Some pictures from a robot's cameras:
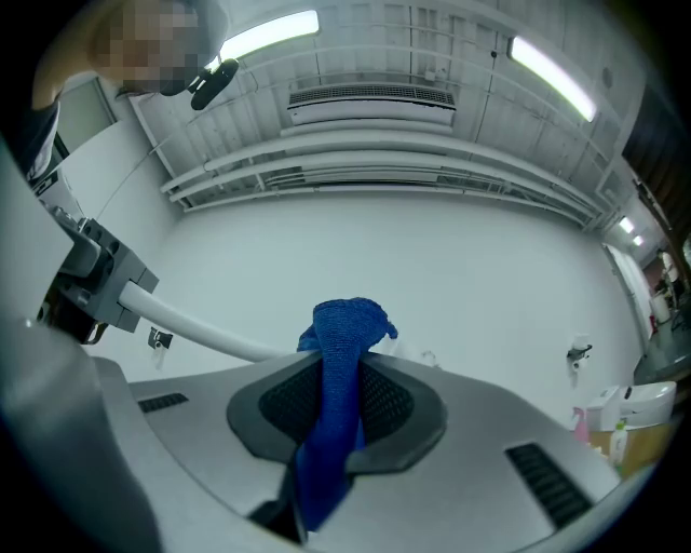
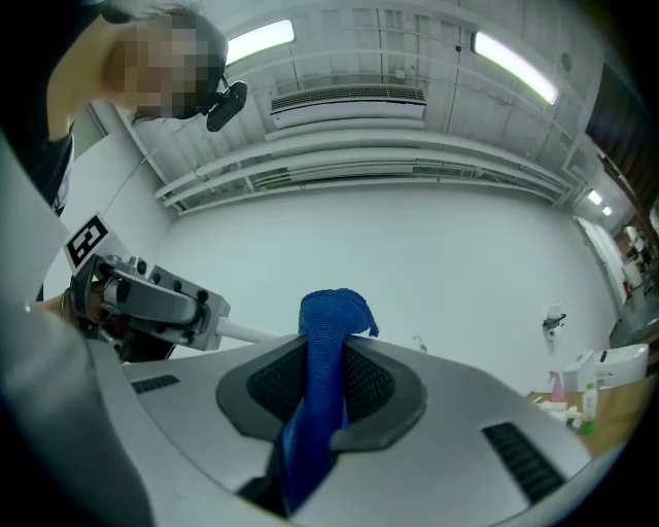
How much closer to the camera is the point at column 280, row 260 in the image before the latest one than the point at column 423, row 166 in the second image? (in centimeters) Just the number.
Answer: 21.7
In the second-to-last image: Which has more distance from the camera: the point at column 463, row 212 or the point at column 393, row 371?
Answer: point at column 463, row 212
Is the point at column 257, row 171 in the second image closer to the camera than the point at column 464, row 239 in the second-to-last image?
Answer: No
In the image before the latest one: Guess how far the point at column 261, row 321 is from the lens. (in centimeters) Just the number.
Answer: 83.2
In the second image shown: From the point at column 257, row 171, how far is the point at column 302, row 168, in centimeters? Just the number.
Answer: 43.2
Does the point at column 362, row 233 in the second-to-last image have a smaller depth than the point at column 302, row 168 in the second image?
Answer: Yes
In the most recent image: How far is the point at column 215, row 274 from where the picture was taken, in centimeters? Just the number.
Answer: 111.2
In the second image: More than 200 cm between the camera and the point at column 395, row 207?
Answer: No
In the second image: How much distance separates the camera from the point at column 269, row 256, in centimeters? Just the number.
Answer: 112.5
